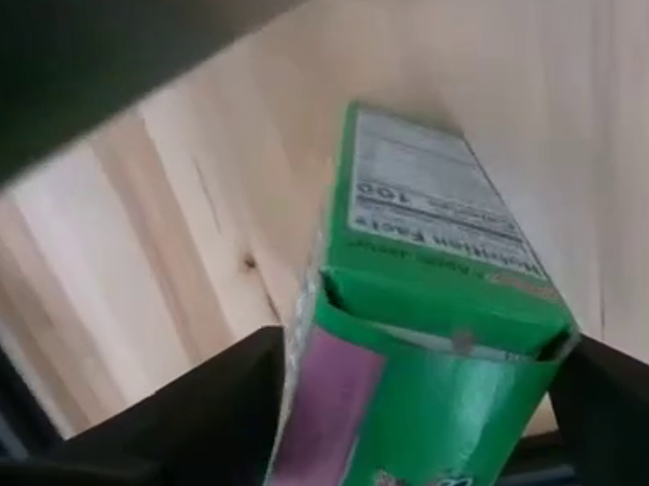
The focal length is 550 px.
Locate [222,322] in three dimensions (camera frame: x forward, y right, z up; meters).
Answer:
(0.228, -0.041, -0.033)

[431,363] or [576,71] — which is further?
[576,71]

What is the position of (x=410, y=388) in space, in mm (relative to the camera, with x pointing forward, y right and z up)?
(80, 13, -22)

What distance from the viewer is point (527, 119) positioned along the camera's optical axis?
18.4 centimetres

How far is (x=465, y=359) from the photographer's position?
0.078m

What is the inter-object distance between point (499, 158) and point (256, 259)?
98 millimetres

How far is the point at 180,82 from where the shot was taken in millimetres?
188

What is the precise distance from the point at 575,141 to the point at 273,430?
0.149 metres

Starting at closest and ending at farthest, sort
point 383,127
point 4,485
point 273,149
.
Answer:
point 4,485 < point 383,127 < point 273,149

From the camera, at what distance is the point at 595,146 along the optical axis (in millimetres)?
185

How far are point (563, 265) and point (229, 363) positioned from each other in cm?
16.2

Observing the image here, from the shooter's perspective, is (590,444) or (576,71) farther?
(576,71)

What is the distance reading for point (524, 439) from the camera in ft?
0.795

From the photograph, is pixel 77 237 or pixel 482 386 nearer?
pixel 482 386

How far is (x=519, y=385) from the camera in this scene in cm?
8.0

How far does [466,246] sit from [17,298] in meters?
0.200

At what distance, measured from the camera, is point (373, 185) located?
0.380 ft

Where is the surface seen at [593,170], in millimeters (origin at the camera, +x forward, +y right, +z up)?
(189, 97, 26)

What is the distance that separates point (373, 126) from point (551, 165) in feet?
0.231

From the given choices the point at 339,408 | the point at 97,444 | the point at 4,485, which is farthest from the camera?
the point at 339,408

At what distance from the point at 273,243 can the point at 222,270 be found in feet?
0.078

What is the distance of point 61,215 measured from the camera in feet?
0.698

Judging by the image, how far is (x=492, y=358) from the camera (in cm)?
7.9
